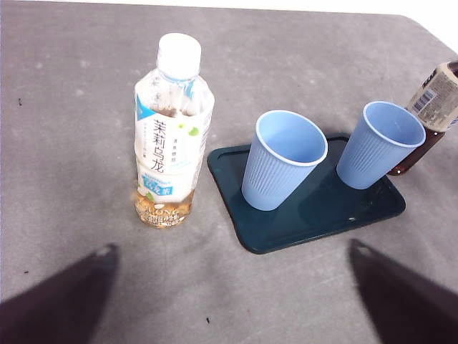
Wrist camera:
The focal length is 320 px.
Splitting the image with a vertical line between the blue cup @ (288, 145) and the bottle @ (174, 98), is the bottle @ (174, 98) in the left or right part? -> left
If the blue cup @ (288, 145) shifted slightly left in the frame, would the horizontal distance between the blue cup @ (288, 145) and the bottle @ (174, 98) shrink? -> yes
